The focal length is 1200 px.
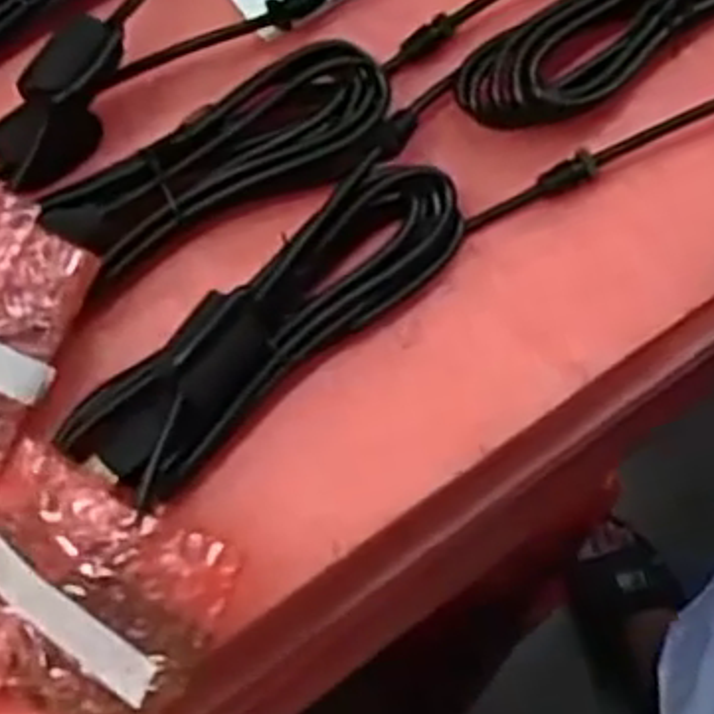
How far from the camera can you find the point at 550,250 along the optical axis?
38.4 centimetres

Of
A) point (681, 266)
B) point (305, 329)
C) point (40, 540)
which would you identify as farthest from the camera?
point (681, 266)

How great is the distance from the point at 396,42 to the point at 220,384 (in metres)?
0.14

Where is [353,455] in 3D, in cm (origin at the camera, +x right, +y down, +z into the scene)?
(-0.1, 2.9, 36.1)

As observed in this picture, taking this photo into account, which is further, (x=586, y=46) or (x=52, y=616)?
(x=586, y=46)

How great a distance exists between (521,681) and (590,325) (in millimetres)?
862

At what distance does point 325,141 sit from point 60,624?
0.541 feet

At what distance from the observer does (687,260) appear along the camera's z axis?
1.288 ft

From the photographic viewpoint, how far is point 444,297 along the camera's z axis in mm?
376

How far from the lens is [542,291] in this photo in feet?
1.25

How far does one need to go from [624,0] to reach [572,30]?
0.02 metres

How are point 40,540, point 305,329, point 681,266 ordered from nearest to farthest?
1. point 40,540
2. point 305,329
3. point 681,266

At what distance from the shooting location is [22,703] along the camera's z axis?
32.5 cm

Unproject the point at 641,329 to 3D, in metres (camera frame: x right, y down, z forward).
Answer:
(0.088, -0.009, 0.381)

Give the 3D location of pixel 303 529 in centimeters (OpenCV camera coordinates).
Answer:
(-1.6, 4.9, 35.1)

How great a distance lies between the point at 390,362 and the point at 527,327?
4.4cm

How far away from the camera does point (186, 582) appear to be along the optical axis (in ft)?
1.06

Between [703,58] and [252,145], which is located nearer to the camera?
[252,145]

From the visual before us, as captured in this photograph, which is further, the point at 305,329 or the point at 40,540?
the point at 305,329

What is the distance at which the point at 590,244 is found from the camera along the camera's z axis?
38.6 cm

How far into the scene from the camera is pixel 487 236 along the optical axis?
38.4 cm

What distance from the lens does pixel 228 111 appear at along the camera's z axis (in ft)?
1.22

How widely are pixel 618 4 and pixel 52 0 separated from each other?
0.615ft
